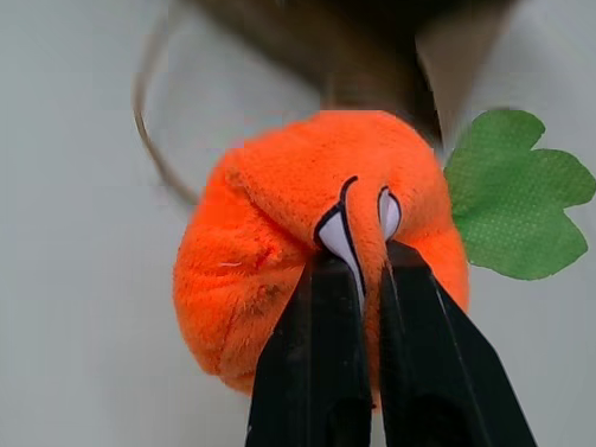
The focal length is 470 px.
**Find the depth of the point at (165, 176). (Unit: m) Digits only.**
0.203

**Out of the point at (418, 362) and the point at (235, 313), which one is the farther away?**
point at (235, 313)

**Given 0.5 metres, is the point at (219, 52) nearer the camera than that?**
Yep

**the depth at the point at (236, 317)? (Unit: m) Digits only.**
0.102

**How far does the point at (457, 257) lie from the point of view of this shot? (Unit: m) Digits only.**
0.115

**The point at (457, 257) and the point at (279, 370): distance? (Unit: m) Digits only.**
0.067

